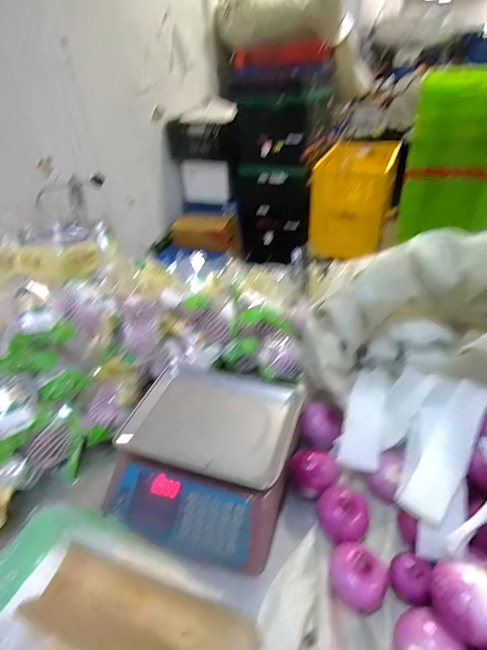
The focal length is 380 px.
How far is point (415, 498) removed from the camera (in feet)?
2.00

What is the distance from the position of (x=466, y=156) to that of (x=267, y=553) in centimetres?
195.3

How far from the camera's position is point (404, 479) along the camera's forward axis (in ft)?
2.14

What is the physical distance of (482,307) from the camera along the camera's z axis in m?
0.80

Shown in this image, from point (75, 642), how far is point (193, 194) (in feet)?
7.76

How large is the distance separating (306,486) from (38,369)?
0.66 metres

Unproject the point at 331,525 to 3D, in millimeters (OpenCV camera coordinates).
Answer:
(148, 334, 628)

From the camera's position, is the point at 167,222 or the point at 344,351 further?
the point at 167,222

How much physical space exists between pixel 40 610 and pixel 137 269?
0.77 meters

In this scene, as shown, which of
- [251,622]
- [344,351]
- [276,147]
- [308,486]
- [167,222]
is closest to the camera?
[251,622]

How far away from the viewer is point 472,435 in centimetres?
62.6

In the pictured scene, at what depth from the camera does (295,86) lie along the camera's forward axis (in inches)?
79.64

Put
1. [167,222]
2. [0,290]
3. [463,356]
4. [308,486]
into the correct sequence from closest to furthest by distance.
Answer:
[463,356] → [308,486] → [0,290] → [167,222]

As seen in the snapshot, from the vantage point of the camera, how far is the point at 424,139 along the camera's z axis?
1872mm

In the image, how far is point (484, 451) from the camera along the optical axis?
60.5 centimetres

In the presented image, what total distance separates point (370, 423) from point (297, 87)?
1970 millimetres

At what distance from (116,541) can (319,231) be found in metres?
2.12

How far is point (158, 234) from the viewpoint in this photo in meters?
2.65

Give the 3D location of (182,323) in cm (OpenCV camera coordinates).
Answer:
(-16.6, -0.5, 103.0)

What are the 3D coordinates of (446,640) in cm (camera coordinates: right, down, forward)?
(26.6, 41.3, 49.3)

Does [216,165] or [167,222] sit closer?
[216,165]

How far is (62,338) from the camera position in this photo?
2.902 ft
